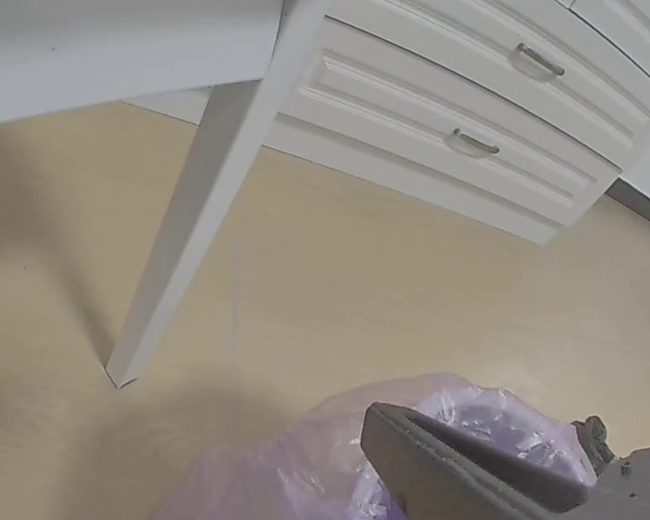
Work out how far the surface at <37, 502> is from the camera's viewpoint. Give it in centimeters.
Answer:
Looks like 29.1 cm.
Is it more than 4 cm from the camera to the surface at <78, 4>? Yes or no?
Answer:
yes
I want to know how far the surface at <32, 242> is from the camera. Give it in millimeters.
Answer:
That's 422 mm.
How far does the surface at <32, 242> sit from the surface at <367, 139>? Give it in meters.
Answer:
Roughly 0.586 m.
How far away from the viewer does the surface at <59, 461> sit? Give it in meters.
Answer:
0.321 m, roughly.
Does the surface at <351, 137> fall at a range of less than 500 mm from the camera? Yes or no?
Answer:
no
